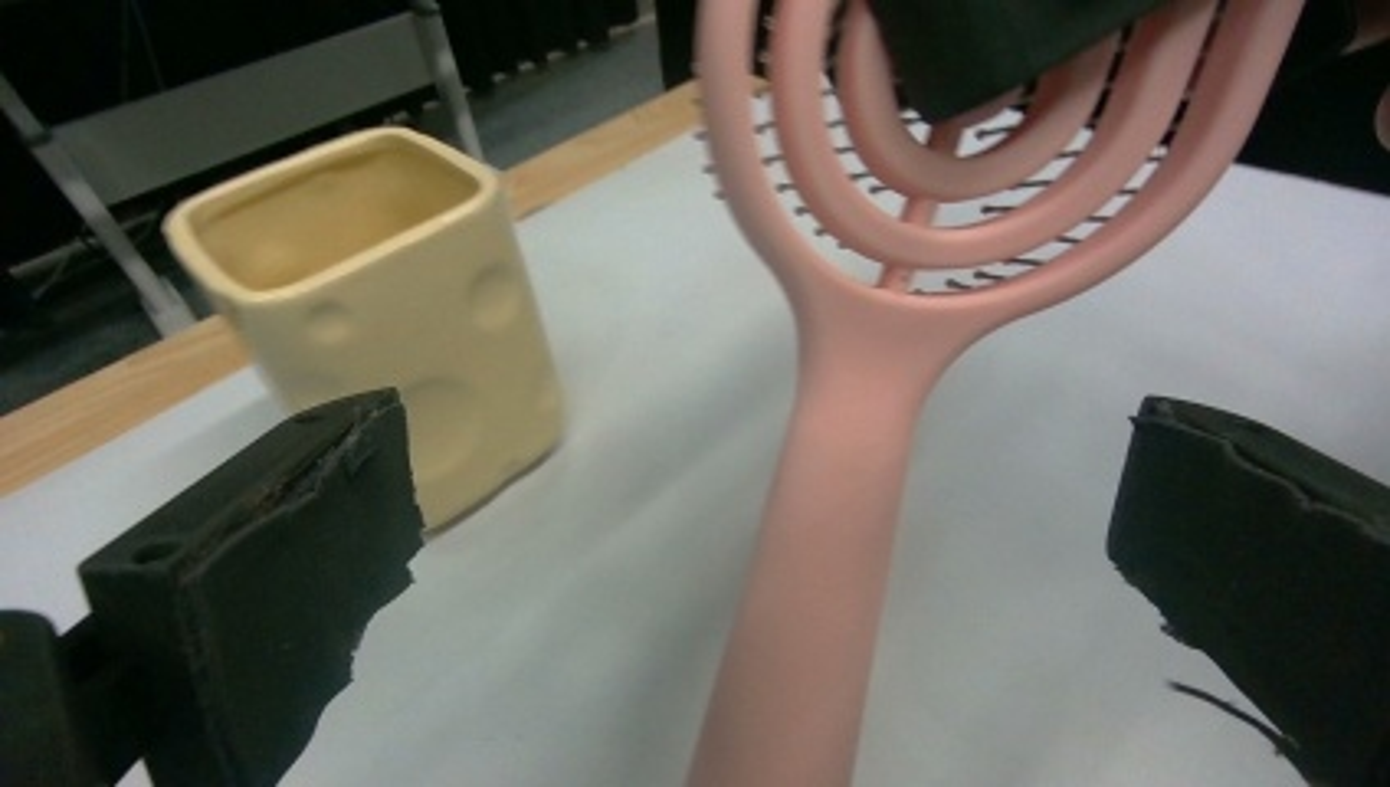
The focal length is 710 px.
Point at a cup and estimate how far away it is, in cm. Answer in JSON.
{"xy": [368, 221], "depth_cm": 25.8}
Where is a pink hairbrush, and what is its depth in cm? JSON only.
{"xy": [1116, 142], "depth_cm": 8.9}
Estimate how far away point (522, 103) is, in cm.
201.1
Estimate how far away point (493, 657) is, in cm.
22.3
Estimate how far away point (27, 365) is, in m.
1.405
